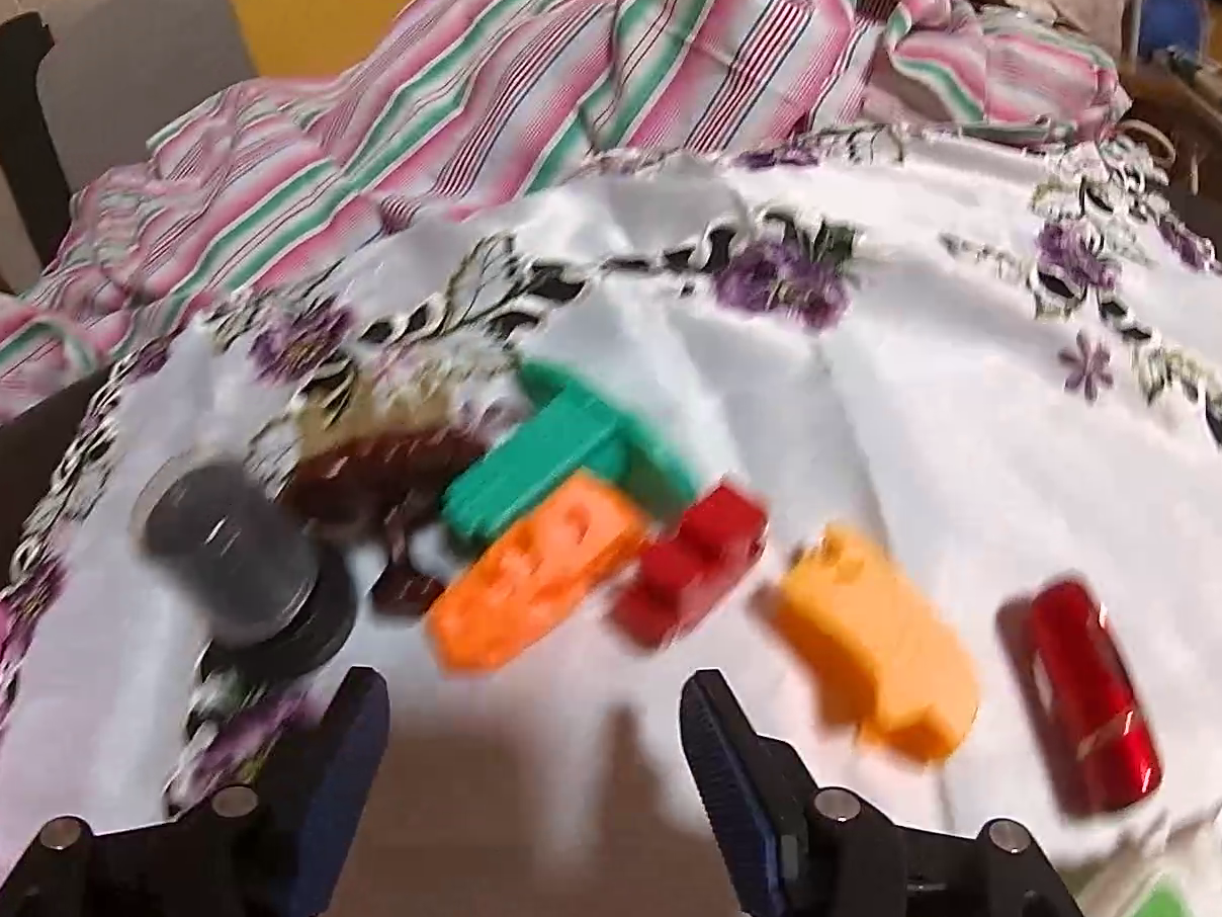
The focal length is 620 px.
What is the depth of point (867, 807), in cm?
7.0
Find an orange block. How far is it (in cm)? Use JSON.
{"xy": [531, 578], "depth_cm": 15.7}
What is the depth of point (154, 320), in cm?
48.8
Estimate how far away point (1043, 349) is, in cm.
18.6
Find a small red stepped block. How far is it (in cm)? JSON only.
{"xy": [688, 569], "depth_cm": 15.0}
